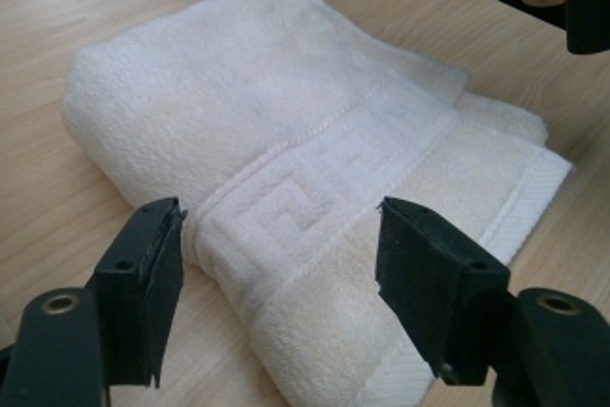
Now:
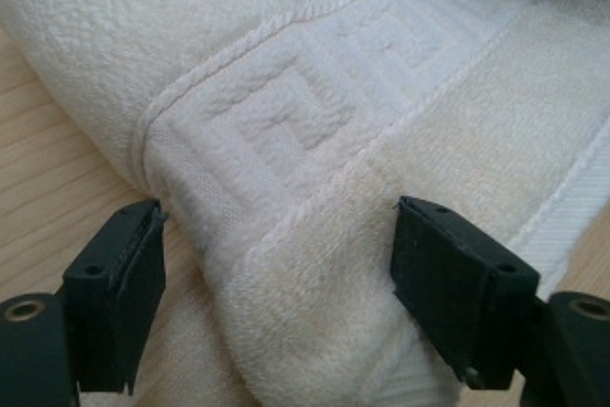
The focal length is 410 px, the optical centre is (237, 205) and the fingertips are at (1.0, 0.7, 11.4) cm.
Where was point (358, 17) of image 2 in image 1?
[332, 139]
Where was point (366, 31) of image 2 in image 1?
[338, 148]
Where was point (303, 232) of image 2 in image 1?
[302, 286]
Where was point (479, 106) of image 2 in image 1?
[418, 196]
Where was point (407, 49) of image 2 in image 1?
[367, 159]
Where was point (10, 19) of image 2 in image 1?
[95, 147]
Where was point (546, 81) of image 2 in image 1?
[465, 178]
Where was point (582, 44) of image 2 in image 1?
[492, 148]
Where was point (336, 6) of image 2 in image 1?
[317, 132]
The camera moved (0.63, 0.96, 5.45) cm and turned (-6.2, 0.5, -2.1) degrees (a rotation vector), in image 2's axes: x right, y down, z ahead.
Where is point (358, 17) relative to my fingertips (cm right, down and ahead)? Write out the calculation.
Same point in image 1: (332, 139)
Lens distortion: small
Corrected for the turn = (332, 139) rotated by (6.2, -0.5, 2.1) degrees = (334, 96)
Shift in y = 96 - 17 = 79 px
Pixels from centre = 96 - 205 = -109 px
Depth = (focal length × move down - pixels from centre × move ahead) / shift = (410 × 0.96 - (-109) × 5.45) / 79 = (393.6 - (-594.05)) / 79 = 987.65 / 79 = 12.5 cm
Right of the camera = (x - centre x) × depth / focal length = (358 - 237) × 12.5 / 410 = 3.7 cm
Down from the camera = (y - centre y) × depth / focal length = (17 - 205) × 12.5 / 410 = -5.7 cm
From the fingertips = (right, down, depth) - fingertips = (3.7, -5.7, 12.5) - (1.0, 0.7, 11.4) = (2.7, -6.4, 1.1) cm
Between the fingers? no
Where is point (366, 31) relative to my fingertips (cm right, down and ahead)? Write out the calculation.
Same point in image 1: (338, 148)
Lens distortion: small
Corrected for the turn = (338, 148) rotated by (6.2, -0.5, 2.1) degrees = (339, 106)
Shift in y = 106 - 31 = 75 px
Pixels from centre = 106 - 205 = -99 px
Depth = (focal length × move down - pixels from centre × move ahead) / shift = (410 × 0.96 - (-99) × 5.45) / 75 = (393.6 - (-539.55)) / 75 = 933.15 / 75 = 12.4 cm
Right of the camera = (x - centre x) × depth / focal length = (366 - 237) × 12.4 / 410 = 3.9 cm
Down from the camera = (y - centre y) × depth / focal length = (31 - 205) × 12.4 / 410 = -5.3 cm
From the fingertips = (right, down, depth) - fingertips = (3.9, -5.3, 12.4) - (1.0, 0.7, 11.4) = (2.9, -6.0, 1.0) cm
Between the fingers? no
